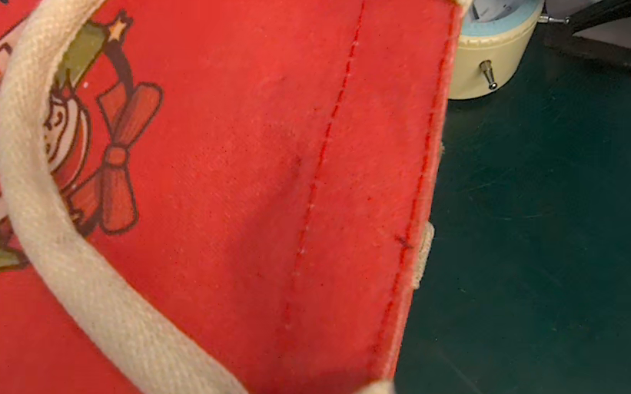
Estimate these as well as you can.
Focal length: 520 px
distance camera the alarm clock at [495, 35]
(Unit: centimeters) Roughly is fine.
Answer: 31 cm
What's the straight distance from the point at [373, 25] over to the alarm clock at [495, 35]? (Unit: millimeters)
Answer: 189 mm
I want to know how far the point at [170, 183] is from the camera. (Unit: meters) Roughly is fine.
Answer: 0.14 m
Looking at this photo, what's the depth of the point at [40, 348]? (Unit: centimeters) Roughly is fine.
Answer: 13 cm
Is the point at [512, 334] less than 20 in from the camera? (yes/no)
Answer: yes
